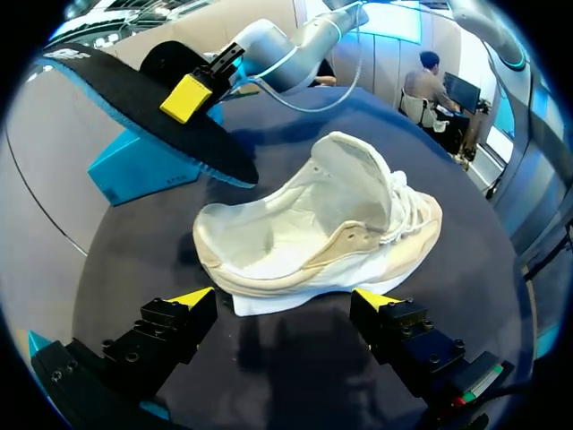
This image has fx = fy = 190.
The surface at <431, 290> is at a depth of 17.4 centimeters.
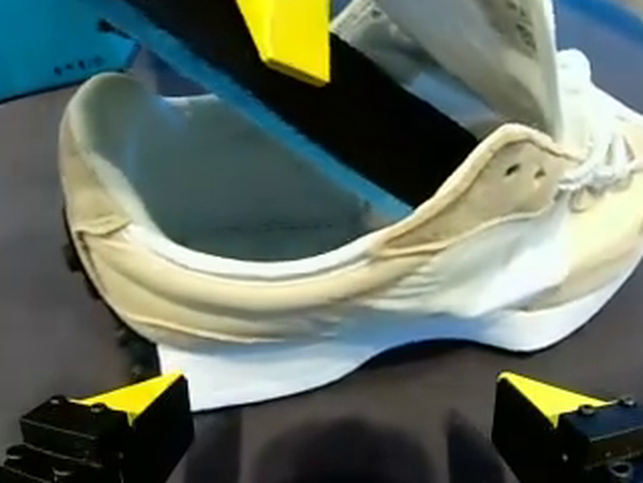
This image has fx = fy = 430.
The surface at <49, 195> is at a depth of 24.5 centimeters.
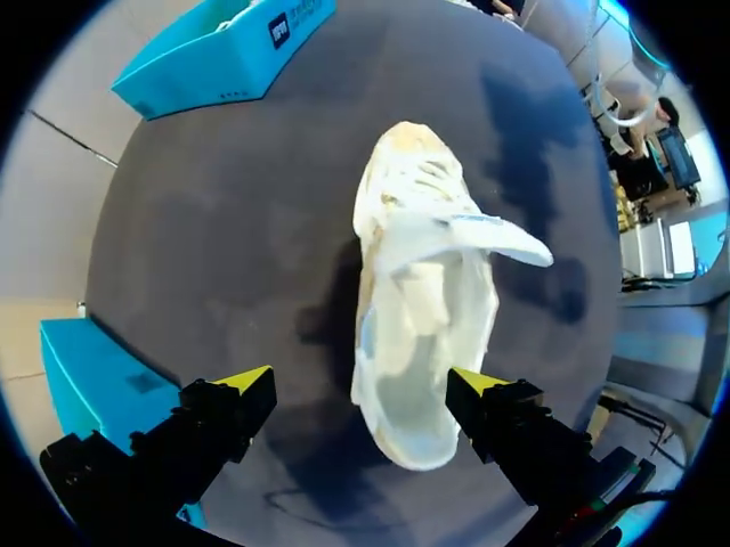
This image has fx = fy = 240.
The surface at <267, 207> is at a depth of 23.9 centimeters.
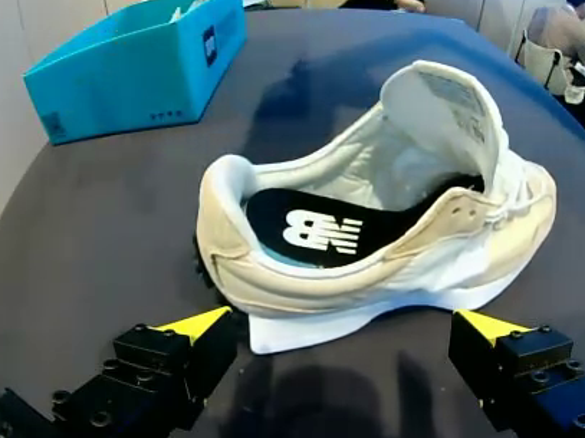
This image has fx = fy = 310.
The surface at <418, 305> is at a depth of 20.3 centimeters.
